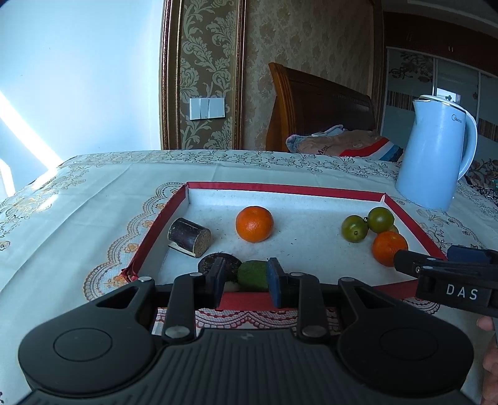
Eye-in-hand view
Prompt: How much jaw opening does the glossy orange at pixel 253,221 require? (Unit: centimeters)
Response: ~4.2 cm

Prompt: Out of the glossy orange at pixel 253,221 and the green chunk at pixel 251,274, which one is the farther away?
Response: the glossy orange

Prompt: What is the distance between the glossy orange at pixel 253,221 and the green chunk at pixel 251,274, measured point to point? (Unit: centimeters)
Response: ~8.1 cm

